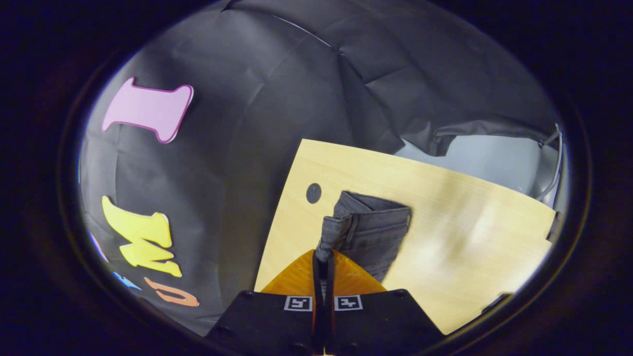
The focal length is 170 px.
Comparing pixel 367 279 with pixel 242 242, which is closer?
pixel 367 279

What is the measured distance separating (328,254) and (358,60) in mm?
702

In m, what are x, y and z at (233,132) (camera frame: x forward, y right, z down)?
(0.401, -0.231, -0.145)

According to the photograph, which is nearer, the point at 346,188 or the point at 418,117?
the point at 346,188

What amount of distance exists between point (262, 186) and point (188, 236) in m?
0.33

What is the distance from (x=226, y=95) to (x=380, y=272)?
0.58m

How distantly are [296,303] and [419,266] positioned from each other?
0.26 metres

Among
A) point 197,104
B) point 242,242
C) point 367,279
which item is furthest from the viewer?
point 242,242

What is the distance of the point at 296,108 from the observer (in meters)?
0.48

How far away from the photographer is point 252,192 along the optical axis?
1.625 ft

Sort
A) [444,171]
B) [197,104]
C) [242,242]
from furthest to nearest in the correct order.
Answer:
[242,242] → [197,104] → [444,171]

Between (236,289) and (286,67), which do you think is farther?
(236,289)

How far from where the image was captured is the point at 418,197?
0.24 m

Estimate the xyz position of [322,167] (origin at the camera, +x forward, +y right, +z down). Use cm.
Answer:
(43.9, 1.6, -3.1)

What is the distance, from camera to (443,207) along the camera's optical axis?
0.20 m

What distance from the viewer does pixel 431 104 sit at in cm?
59.9

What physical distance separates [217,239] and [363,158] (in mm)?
533

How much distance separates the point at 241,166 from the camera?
447 mm

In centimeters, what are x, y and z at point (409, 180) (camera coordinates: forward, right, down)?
(26.1, 16.6, 0.3)

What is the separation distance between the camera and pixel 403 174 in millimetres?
272

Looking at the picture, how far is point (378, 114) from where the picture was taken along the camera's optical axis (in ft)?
2.43

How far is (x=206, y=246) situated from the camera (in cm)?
41.9
